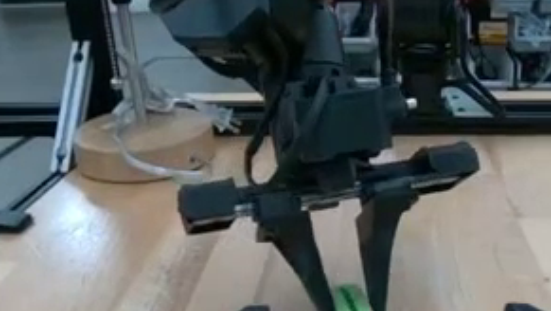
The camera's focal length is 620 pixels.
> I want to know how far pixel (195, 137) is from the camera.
24.1 inches
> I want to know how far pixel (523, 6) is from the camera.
81.7 inches
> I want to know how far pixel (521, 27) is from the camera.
82.9 inches
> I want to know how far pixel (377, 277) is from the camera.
14.2 inches
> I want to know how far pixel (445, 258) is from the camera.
16.7 inches
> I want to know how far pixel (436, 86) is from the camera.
26.2 inches
